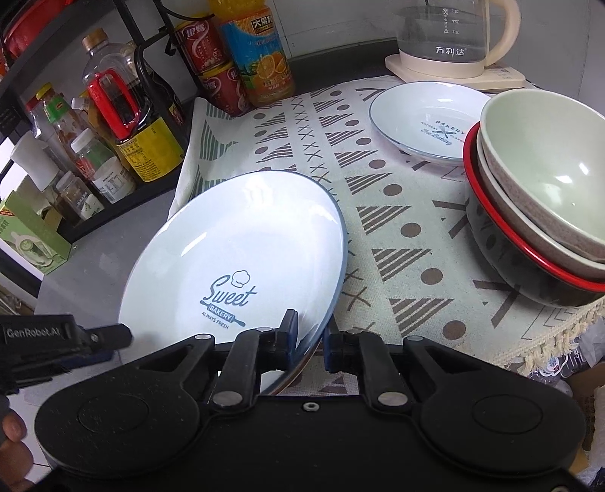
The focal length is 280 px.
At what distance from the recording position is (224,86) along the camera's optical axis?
36.8 cm

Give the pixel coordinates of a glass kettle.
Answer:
(453,33)

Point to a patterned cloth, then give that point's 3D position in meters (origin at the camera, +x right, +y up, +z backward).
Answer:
(378,228), at (0.056, 0.020, -0.228)

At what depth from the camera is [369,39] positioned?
39.9 centimetres

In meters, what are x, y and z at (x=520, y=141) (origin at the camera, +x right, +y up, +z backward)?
(0.160, 0.084, -0.159)

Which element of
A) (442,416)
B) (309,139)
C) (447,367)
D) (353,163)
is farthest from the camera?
(309,139)

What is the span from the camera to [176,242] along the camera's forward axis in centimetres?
21.0

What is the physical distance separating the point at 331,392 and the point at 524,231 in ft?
0.490

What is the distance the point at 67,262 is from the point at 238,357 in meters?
0.424

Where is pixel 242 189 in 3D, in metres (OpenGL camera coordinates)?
(-0.052, 0.049, -0.210)

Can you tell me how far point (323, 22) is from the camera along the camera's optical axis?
364mm

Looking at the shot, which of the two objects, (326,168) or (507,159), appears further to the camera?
(326,168)

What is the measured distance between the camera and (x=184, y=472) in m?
0.034

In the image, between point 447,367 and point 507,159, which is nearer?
point 447,367

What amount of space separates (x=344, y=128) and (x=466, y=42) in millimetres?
217

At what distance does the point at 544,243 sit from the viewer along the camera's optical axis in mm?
103

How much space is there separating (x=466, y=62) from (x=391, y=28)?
0.198 meters

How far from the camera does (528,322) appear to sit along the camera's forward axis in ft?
0.512

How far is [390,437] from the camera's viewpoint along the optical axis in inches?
1.79
